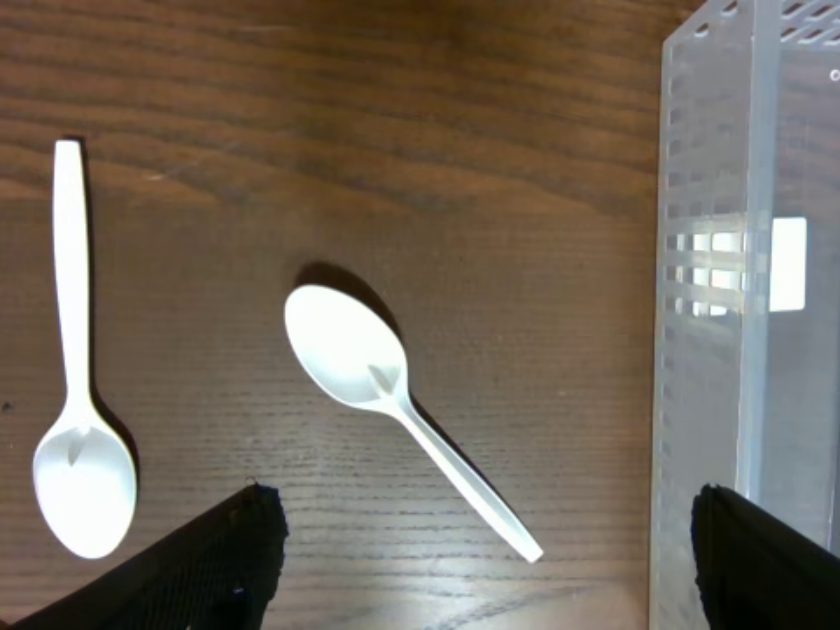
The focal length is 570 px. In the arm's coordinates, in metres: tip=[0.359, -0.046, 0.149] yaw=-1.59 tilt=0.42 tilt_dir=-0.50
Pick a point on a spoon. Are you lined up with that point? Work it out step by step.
Spoon: pixel (347, 347)
Where the gripper would land: (407, 362)
Gap right in the picture ≈ -0.025 m
Gap up in the picture ≈ 0.007 m
Picture right, in the arm's axes = (cos(yaw), sin(yaw)) = (cos(-1.59), sin(-1.59)) = (-0.019, -1.000)
Picture up, in the arm's axes = (-sin(yaw), cos(yaw)) = (1.000, -0.019)
Move = gap right × picture right + gap up × picture up = -0.025 × (-0.019, -1.000) + 0.007 × (1.000, -0.019) = (0.007, 0.025) m
Target = tip + move = (0.359, -0.046) + (0.007, 0.025) = (0.366, -0.021) m
Distance to move = √(0.007² + 0.025²) = 0.026 m
Lined up (within 0.02 m)? 0.026 ≥ 0.02, so no
